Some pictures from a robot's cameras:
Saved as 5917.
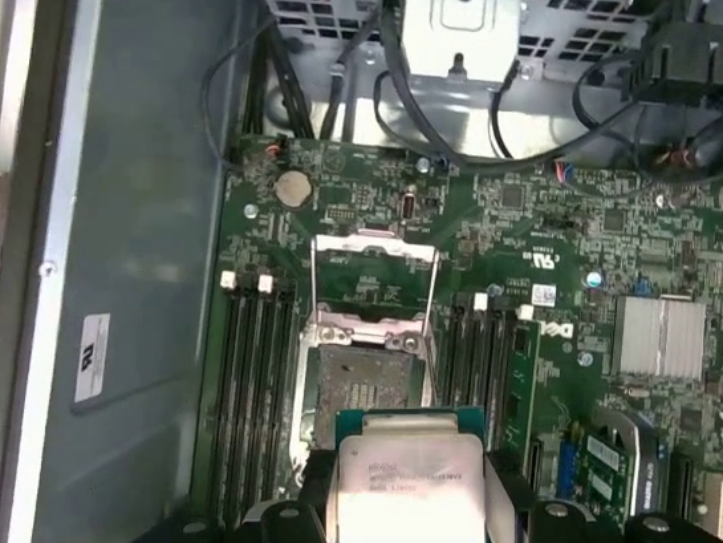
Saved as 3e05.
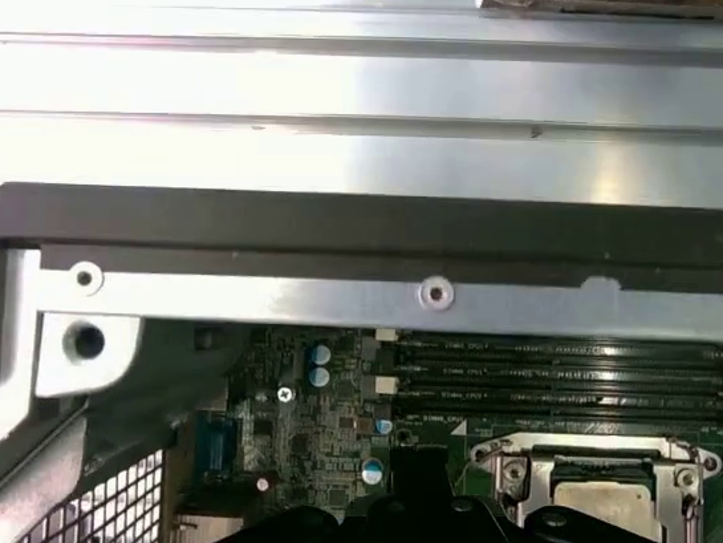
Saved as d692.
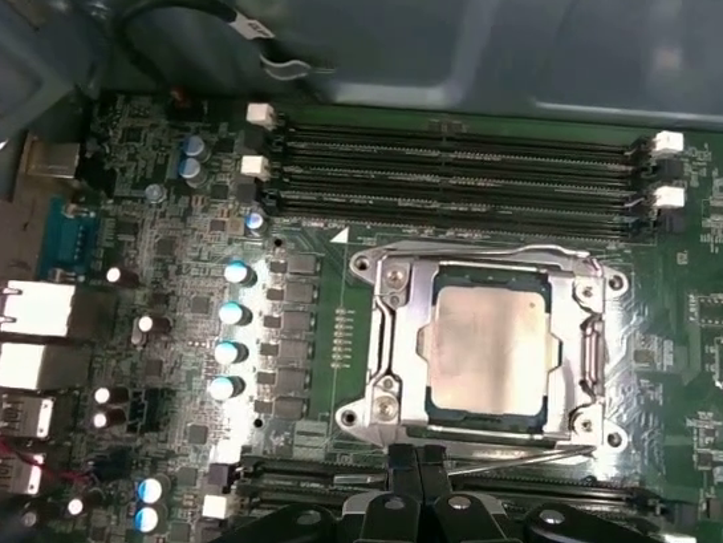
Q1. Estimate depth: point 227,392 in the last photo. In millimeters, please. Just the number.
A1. 183

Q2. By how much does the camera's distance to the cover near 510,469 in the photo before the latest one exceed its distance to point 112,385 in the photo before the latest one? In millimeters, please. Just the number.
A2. 130

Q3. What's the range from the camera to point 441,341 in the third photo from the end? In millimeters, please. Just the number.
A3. 292

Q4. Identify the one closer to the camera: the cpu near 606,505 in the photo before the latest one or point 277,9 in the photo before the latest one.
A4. cpu near 606,505 in the photo before the latest one

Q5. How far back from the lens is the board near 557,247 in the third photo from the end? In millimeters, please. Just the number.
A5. 290

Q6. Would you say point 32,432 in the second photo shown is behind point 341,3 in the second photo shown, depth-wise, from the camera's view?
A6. No.

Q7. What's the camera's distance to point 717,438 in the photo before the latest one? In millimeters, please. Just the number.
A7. 211

